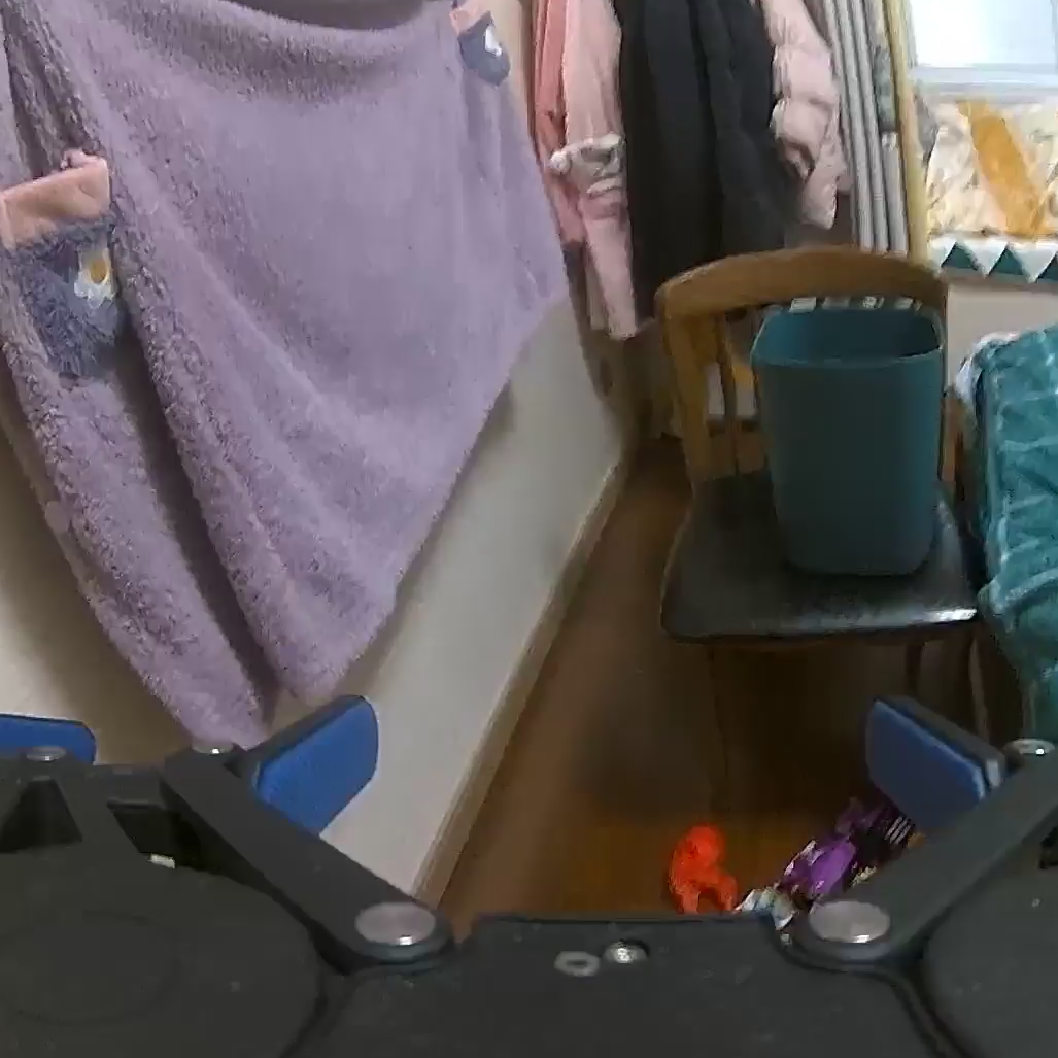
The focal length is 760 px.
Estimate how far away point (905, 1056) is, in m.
0.040
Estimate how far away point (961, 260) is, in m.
1.863
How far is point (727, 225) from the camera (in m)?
1.398
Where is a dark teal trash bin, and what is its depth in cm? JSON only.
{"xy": [851, 381], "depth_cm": 78.4}
